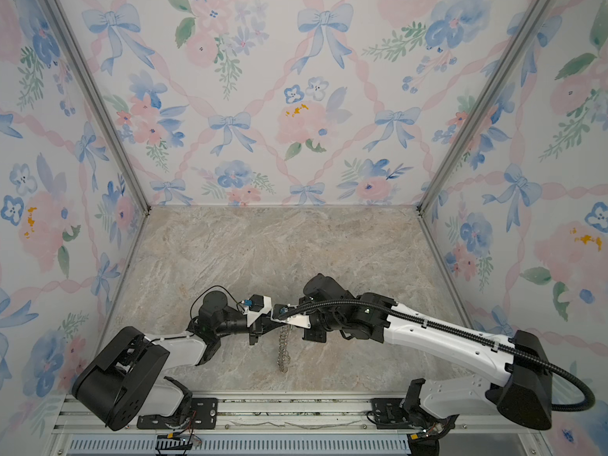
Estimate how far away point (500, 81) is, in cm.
83.9
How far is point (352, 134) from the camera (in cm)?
101.5
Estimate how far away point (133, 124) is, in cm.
98.2
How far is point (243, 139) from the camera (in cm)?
103.3
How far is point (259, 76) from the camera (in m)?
0.88
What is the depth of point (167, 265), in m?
1.05
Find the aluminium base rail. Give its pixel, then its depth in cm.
(245, 424), 74.4 cm
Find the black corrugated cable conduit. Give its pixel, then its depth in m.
(589, 405), 0.406 m
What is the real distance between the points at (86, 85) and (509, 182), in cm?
124.9
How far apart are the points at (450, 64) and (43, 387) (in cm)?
138.2
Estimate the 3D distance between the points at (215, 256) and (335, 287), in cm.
59.4
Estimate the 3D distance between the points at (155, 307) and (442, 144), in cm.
114.4
